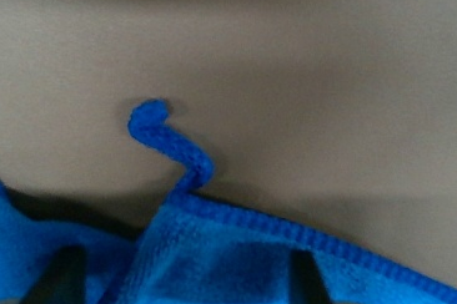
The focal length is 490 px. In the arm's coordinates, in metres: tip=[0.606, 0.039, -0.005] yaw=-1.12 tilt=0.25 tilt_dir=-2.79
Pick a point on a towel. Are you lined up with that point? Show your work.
Towel: at (219, 249)
Where the gripper would land: (189, 270)
Offset right in the picture ≈ 0.010 m
Offset up in the picture ≈ 0.015 m
Picture right, in the arm's axes = (cos(yaw), sin(yaw)) = (cos(-1.12), sin(-1.12)) = (0.436, -0.900)
Picture up, in the arm's axes = (-sin(yaw), cos(yaw)) = (0.900, 0.436)
Move = offset right × picture right + offset up × picture up = 0.010 × (0.436, -0.900) + 0.015 × (0.900, 0.436) = (0.018, -0.002) m
Target = tip + move = (0.606, 0.039) + (0.018, -0.002) = (0.624, 0.037) m
Length of the move = √(0.018² + (-0.002)²) = 0.018 m
Lined up (within 0.02 m)? 0.018 < 0.02, so yes
